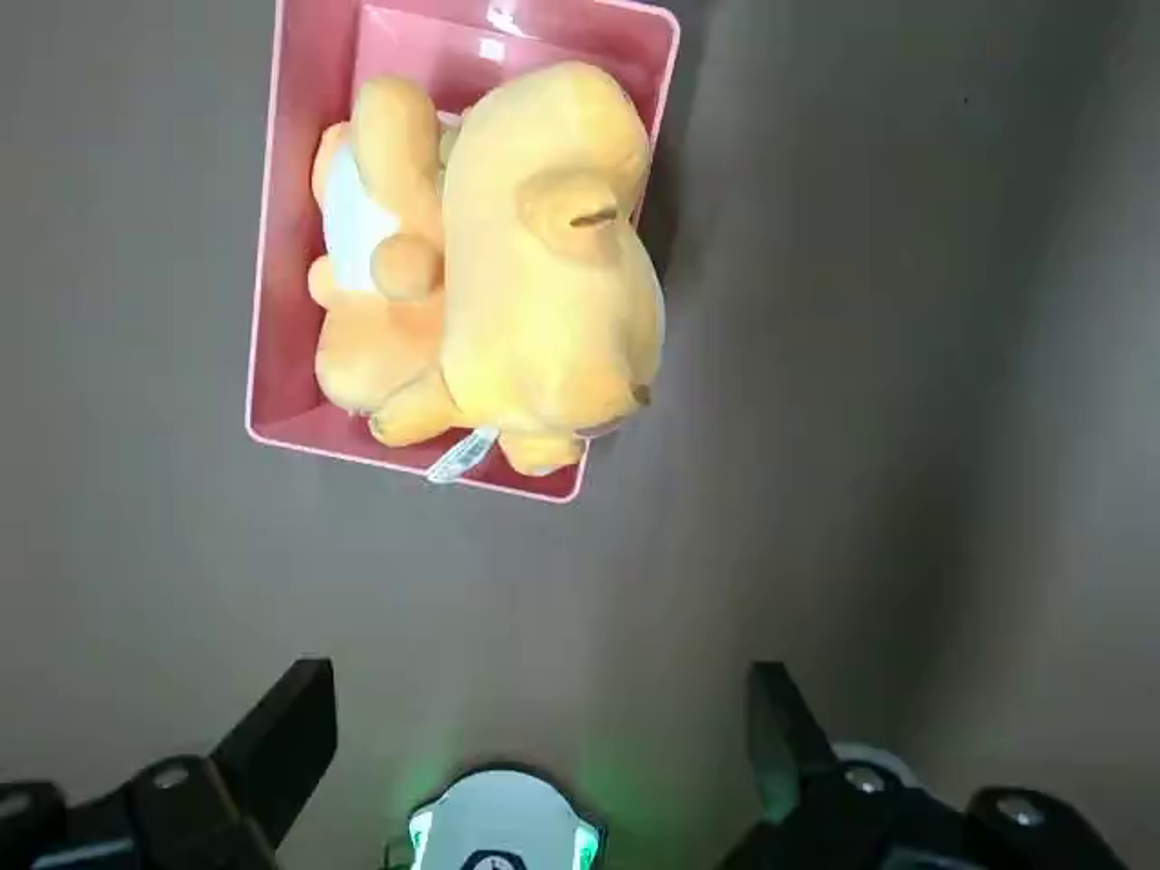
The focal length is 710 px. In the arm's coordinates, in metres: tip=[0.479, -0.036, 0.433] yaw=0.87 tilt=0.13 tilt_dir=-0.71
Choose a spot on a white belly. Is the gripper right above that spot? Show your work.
White belly: pixel (356, 222)
Going straight down, the gripper lands at: (574, 441)
Offset right in the picture ≈ -0.140 m
Offset up in the picture ≈ 0.113 m
Picture right, in the arm's axes = (cos(yaw), sin(yaw)) = (cos(0.87), sin(0.87)) = (0.645, 0.764)
Picture up, in the arm's axes = (-sin(yaw), cos(yaw)) = (-0.764, 0.645)
Move = offset right × picture right + offset up × picture up = -0.140 × (0.645, 0.764) + 0.113 × (-0.764, 0.645) = (-0.177, -0.034) m
Goal = tip + move = (0.479, -0.036) + (-0.177, -0.034) = (0.302, -0.070) m
Length of the move = √((-0.177)² + (-0.034)²) = 0.180 m
Lined up (within 0.02 m)? 0.180 ≥ 0.02, so no
